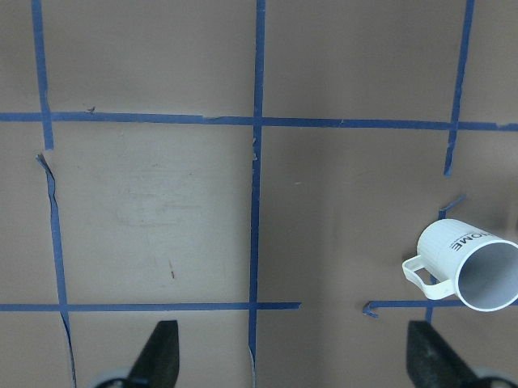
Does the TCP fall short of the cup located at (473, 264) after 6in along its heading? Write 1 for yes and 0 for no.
1

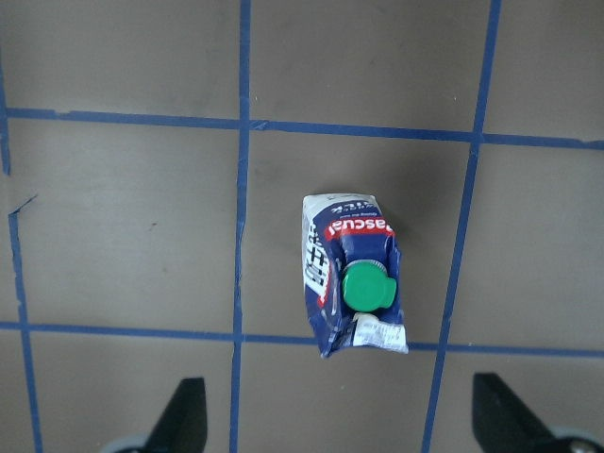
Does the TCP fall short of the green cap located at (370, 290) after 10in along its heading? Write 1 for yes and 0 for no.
0

